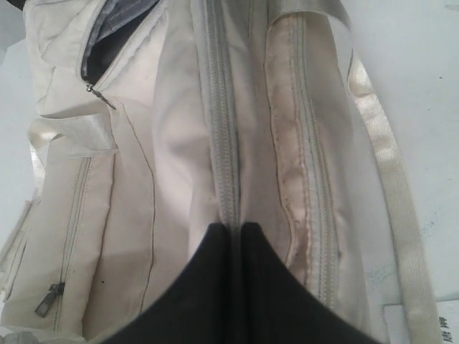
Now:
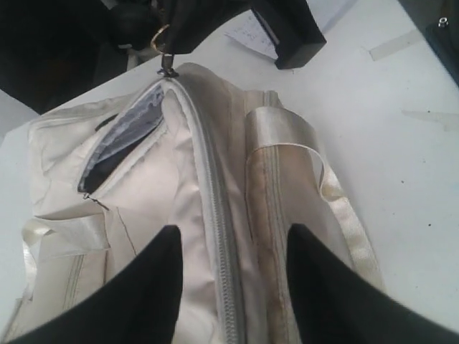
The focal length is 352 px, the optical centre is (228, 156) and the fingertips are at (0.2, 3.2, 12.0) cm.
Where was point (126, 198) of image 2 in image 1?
[132, 88]
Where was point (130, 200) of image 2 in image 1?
[136, 90]
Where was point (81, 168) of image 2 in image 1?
[82, 44]
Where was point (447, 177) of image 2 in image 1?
out of view
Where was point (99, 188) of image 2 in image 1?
[102, 77]
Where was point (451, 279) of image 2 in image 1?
out of view
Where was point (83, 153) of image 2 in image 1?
[81, 25]
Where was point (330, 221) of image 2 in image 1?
[356, 121]
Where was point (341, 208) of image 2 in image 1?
[369, 106]
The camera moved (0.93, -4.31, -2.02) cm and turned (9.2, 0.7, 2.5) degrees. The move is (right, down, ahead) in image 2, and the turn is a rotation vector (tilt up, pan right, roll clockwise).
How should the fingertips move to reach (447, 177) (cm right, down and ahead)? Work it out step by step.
In image 1: out of view, so can't triangulate
Estimated depth ≈ 28.5 cm
Right of the camera ≈ 17.5 cm
Down from the camera ≈ 1.7 cm
Offset = (right, down, depth) − fingertips = (17.5, 1.7, 28.5) − (0.2, 3.2, 12.0) = (17.3, -1.5, 16.5) cm
Would closing now pinch that exact spot? no
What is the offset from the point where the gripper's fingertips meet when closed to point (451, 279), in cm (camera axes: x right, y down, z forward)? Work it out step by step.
In image 1: out of view, so can't triangulate
Estimated depth ≈ 24.8 cm
Right of the camera ≈ 15.5 cm
Down from the camera ≈ 8.6 cm
Offset = (right, down, depth) − fingertips = (15.5, 8.6, 24.8) − (0.2, 3.2, 12.0) = (15.3, 5.4, 12.8) cm
Would closing now pinch that exact spot? no
